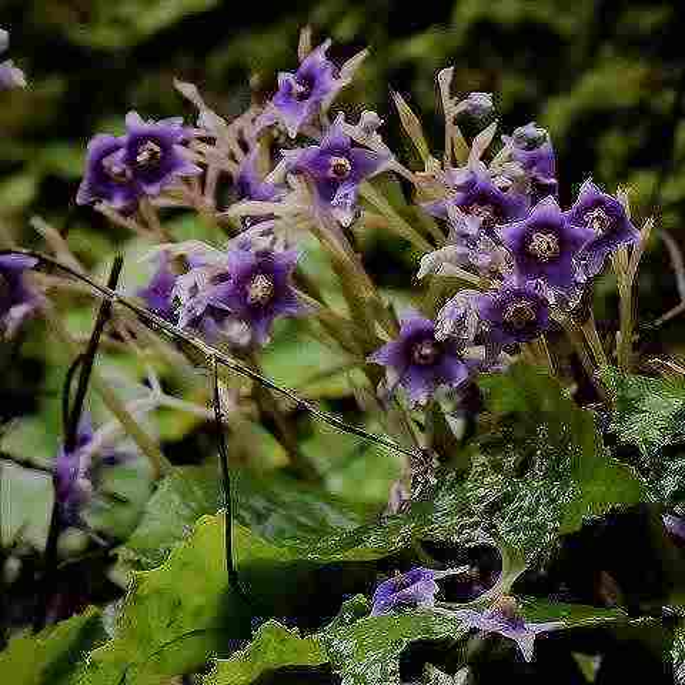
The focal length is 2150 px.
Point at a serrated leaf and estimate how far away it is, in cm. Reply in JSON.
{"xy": [544, 463], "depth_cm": 50.4}
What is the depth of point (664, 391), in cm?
50.0
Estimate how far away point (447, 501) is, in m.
0.503
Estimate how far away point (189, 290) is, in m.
0.526
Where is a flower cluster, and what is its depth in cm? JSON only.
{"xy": [227, 291], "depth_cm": 52.2}
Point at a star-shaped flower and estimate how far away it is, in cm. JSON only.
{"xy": [337, 170], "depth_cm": 52.1}
